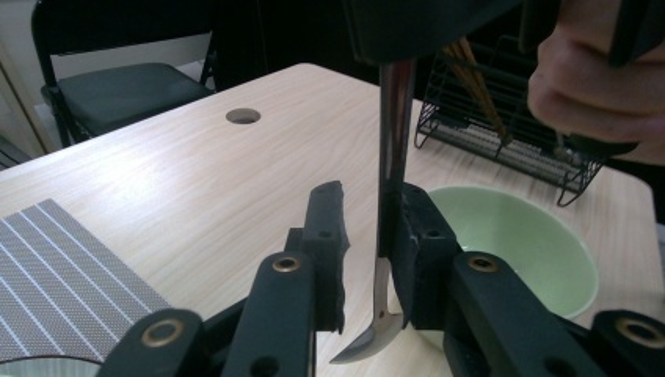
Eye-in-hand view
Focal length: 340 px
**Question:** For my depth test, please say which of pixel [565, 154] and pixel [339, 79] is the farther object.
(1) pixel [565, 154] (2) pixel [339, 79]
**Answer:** 2

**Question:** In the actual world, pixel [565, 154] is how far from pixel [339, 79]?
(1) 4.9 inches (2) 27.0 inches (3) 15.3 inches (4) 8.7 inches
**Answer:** 3

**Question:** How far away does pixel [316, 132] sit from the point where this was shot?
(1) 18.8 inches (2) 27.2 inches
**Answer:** 1

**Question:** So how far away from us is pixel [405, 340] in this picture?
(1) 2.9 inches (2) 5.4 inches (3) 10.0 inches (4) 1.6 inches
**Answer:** 3

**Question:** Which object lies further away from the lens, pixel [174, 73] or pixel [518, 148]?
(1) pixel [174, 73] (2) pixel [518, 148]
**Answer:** 1

